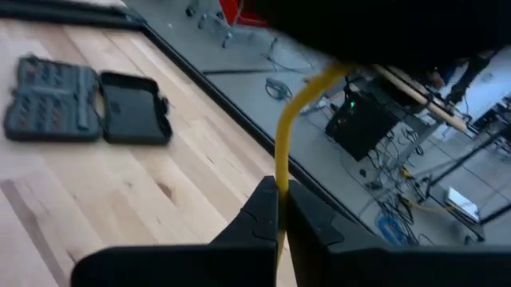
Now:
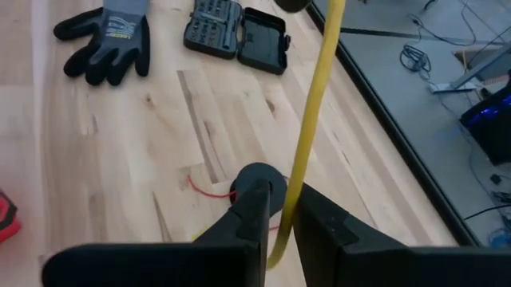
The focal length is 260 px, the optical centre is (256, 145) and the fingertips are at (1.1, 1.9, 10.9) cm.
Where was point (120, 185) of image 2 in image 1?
out of view
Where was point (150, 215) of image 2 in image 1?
out of view
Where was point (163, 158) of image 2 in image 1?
out of view
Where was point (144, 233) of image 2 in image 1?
out of view
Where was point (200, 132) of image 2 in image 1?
[64, 273]
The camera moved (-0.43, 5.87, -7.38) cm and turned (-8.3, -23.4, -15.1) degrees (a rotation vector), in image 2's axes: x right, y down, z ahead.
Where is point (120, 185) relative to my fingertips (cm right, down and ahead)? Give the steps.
Same point in image 1: out of view, so can't triangulate
Estimated depth ≈ 29.2 cm
Right of the camera = (x - centre x) * depth / focal length = (120 - 256) * 29.2 / 260 = -15.3 cm
Down from the camera = (y - centre y) * depth / focal length = (185 - 145) * 29.2 / 260 = 4.5 cm
From the fingertips = (right, down, depth) - fingertips = (-15.3, 4.5, 29.2) - (1.1, 1.9, 10.9) = (-16.4, 2.6, 18.3) cm
Between the fingers? no
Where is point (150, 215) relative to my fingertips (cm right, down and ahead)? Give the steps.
Same point in image 1: out of view, so can't triangulate
Estimated depth ≈ 28.6 cm
Right of the camera ≈ -11.8 cm
Down from the camera ≈ 7.8 cm
From the fingertips = (right, down, depth) - fingertips = (-11.8, 7.8, 28.6) - (1.1, 1.9, 10.9) = (-12.9, 5.9, 17.7) cm
Between the fingers? no
